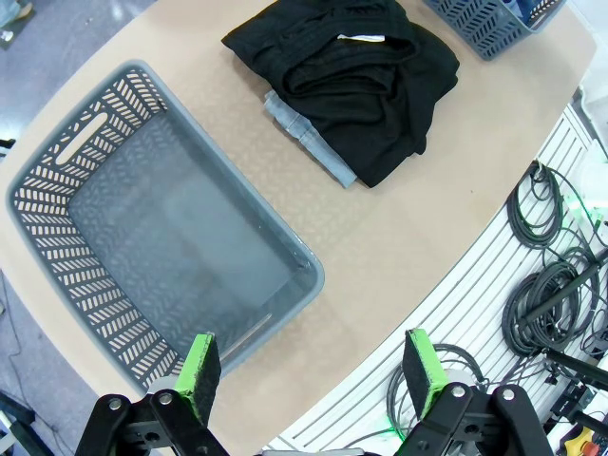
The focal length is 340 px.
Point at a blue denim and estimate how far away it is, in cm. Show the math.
Pixel: (294, 123)
Opposite edges: (266, 94), (353, 181)
Size in pixels = sqrt((353 - 266)**2 + (181 - 94)**2) = 123 px
Real size ~ 15.4 cm
Depth = focal length * real size / size in pixels = 340 * 15.4 / 123 = 42.6 cm
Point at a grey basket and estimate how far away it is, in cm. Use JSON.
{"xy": [157, 241], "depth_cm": 41.0}
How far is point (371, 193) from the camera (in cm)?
43.8
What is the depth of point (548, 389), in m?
0.603
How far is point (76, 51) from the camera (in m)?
1.241
